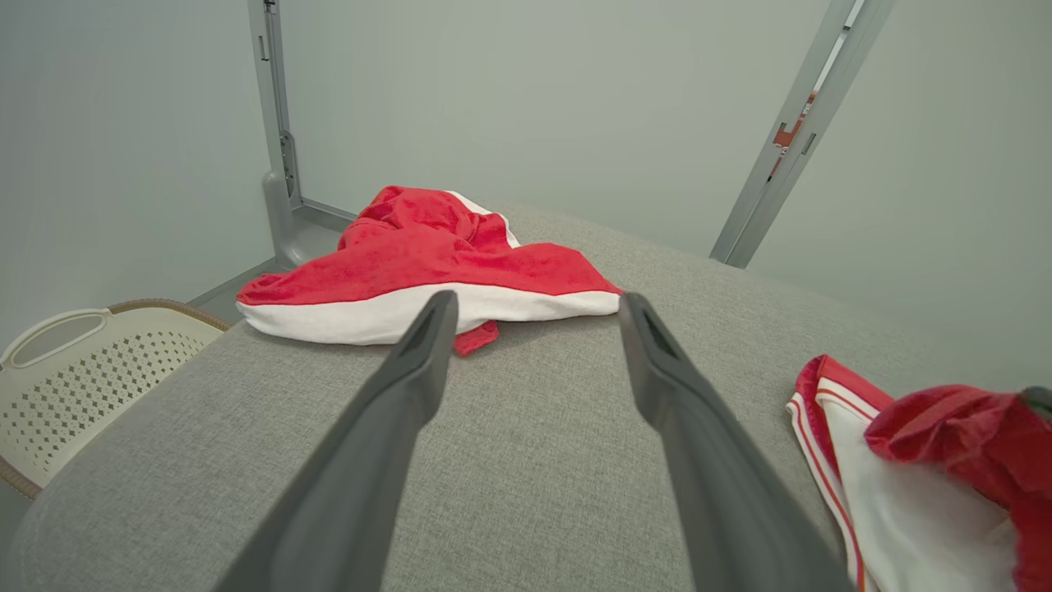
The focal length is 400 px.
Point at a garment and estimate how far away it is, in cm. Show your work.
Position in the image: (425, 243)
Edges: (312, 260), (615, 286)
Apparent span = sqrt((615 - 312)^2 + (286 - 260)^2) = 304 px
Physical span: about 23.6 cm
Depth = focal length * physical span / apparent span = 400 * 23.6 / 304 = 31.1 cm
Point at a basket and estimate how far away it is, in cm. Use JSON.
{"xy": [89, 360], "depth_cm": 50.3}
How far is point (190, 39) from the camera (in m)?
0.52
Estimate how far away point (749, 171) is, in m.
0.70
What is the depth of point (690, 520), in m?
0.06
